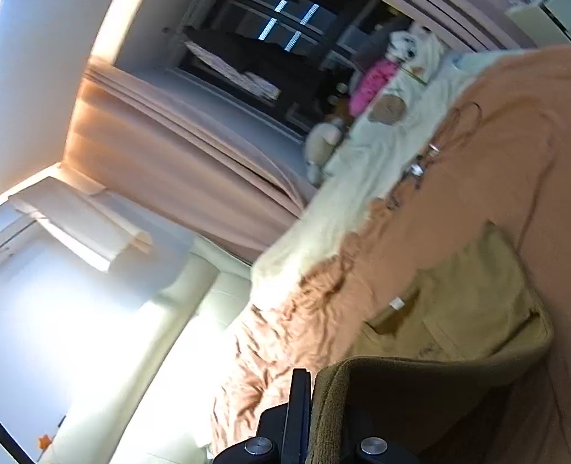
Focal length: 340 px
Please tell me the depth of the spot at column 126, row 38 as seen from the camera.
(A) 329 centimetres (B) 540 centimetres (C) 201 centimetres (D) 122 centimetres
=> C
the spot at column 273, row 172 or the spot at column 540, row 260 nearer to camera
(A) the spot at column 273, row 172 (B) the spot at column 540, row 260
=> B
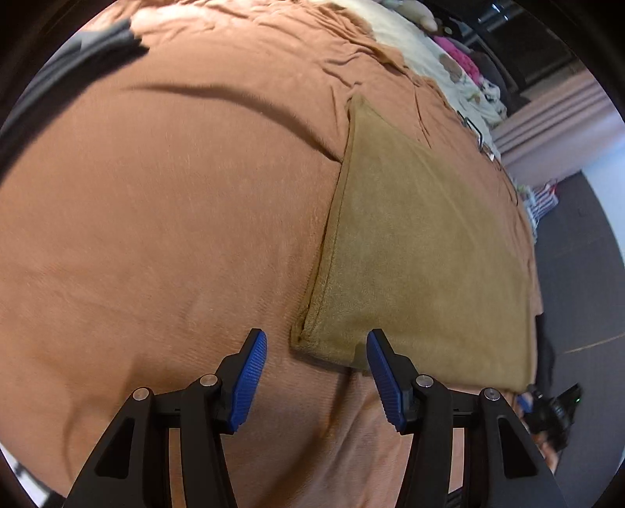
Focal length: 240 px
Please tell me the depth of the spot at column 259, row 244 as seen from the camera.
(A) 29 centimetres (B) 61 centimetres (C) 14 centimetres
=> C
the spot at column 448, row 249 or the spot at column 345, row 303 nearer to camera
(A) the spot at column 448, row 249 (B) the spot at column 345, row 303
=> B
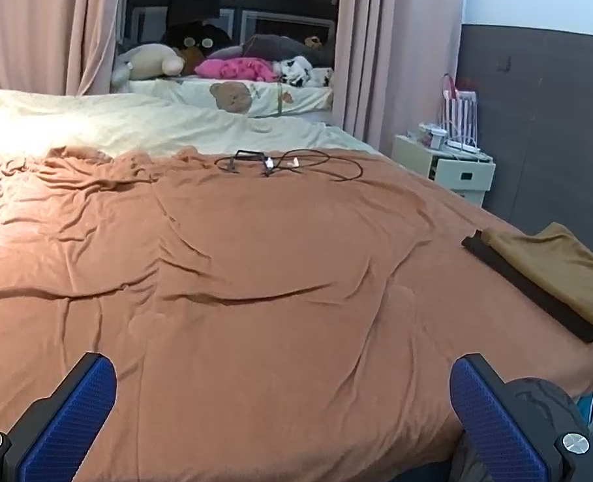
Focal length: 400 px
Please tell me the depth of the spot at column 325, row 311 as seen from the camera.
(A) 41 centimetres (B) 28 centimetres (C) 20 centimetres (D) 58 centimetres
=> D
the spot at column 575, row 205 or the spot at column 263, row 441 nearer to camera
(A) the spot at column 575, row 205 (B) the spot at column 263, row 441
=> B
